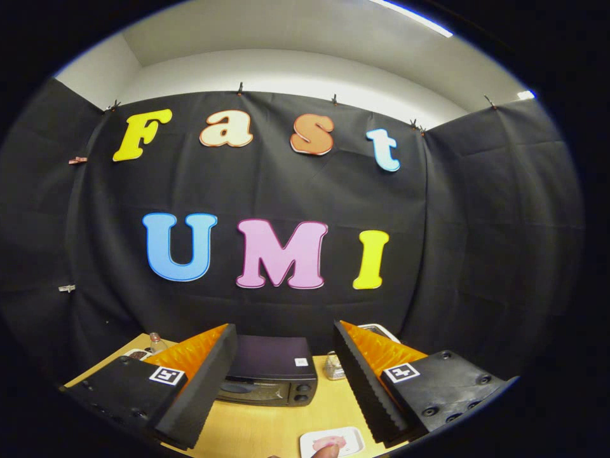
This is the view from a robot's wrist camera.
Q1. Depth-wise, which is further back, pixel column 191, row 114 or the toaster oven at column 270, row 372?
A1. pixel column 191, row 114

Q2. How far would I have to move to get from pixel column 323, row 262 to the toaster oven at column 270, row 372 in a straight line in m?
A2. about 0.519 meters

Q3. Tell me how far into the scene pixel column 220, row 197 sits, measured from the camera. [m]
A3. about 0.733 meters

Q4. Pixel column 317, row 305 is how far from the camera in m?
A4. about 0.807 meters

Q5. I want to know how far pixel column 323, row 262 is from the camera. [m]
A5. about 0.815 meters

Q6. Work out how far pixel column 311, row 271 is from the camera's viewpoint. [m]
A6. about 0.800 meters

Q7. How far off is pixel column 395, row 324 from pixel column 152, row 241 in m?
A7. about 1.251 meters

